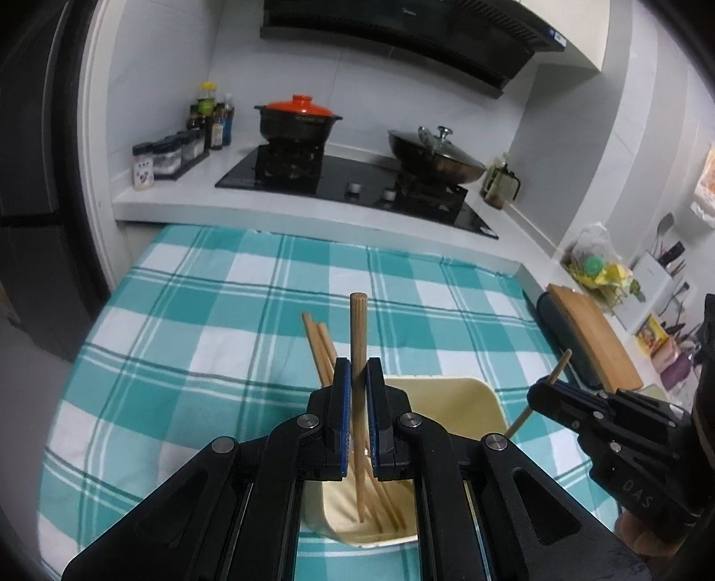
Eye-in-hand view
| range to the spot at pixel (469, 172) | 66.4 cm |
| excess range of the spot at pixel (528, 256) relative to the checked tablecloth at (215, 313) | 32.2 cm |
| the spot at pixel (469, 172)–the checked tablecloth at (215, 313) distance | 70.4 cm |
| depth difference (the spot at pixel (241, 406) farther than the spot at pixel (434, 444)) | 21.3 cm |
